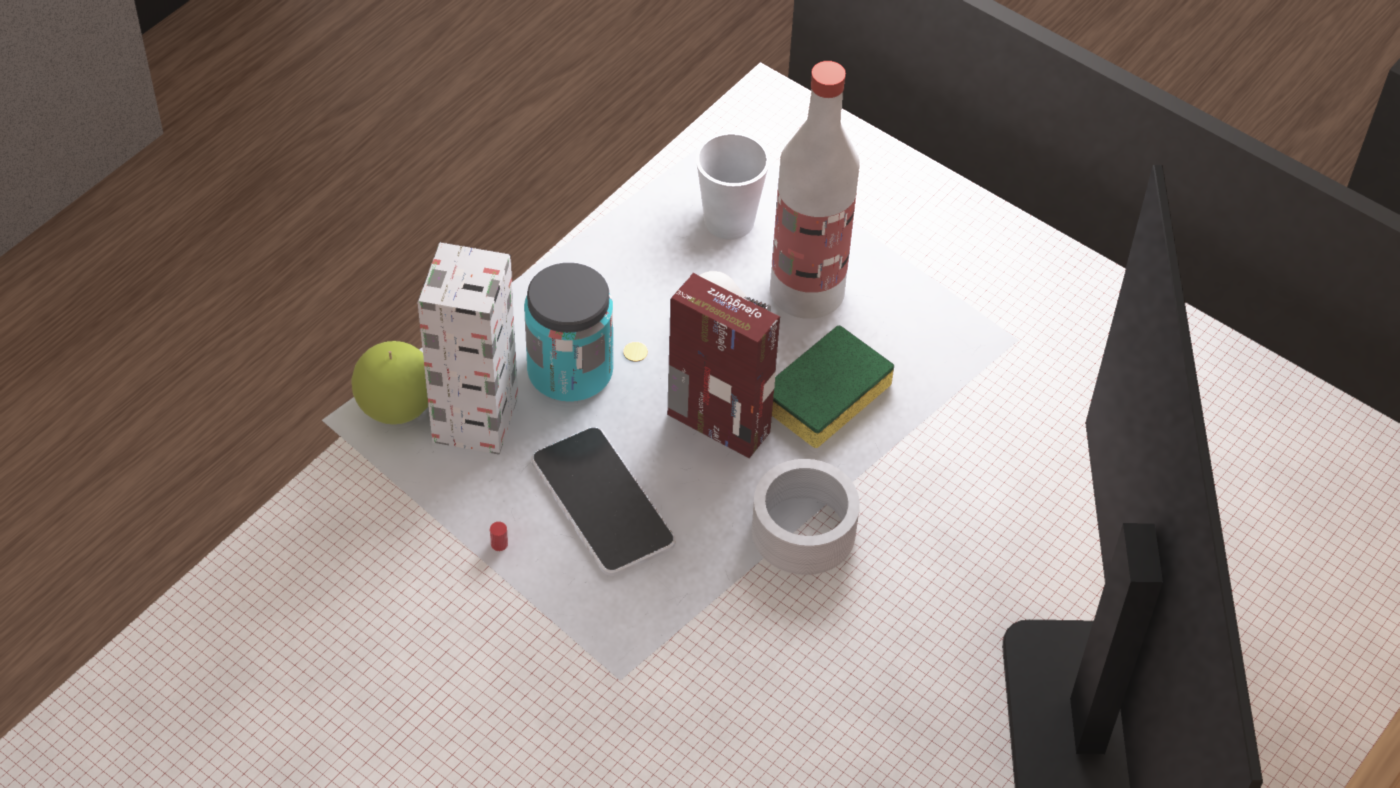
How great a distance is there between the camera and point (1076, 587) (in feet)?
6.937

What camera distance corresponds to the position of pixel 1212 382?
89.23 inches

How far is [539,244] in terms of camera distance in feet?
11.673

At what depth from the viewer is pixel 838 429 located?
7.263 ft

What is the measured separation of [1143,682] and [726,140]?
29.84 inches

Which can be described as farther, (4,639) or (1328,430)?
(4,639)

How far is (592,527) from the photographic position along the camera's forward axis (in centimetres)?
213.0

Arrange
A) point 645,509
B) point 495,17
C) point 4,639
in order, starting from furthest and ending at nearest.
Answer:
1. point 495,17
2. point 4,639
3. point 645,509

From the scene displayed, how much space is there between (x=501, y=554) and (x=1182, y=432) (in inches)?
26.61

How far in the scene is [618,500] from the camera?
2149 millimetres

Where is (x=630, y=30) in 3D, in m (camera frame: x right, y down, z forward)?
(-0.116, -0.606, 3.855)

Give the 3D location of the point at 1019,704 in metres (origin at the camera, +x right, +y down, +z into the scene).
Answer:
(0.280, 0.272, 2.025)

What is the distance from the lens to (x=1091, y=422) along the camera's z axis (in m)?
2.098

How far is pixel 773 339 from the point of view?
6.854ft

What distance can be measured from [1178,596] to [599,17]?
233.5cm

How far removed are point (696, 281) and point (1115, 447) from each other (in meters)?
0.405

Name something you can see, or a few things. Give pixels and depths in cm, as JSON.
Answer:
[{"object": "bottle", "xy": [815, 205], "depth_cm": 217.1}, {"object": "cap", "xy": [498, 536], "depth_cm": 210.2}]

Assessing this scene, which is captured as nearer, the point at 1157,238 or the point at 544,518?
the point at 1157,238
